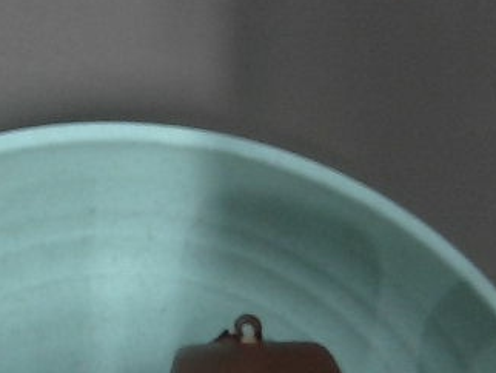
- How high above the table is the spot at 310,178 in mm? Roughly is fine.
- 26 mm
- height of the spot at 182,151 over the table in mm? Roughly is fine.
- 25 mm
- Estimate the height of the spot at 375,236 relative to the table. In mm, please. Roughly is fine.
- 21 mm
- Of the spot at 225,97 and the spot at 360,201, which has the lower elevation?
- the spot at 225,97
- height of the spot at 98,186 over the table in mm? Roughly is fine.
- 16 mm
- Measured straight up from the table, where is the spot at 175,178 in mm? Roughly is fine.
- 19 mm
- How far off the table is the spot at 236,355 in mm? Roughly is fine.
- 24 mm
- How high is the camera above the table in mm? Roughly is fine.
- 158 mm
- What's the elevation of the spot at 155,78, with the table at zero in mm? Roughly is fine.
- 0 mm
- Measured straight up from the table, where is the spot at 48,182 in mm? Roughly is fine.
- 18 mm
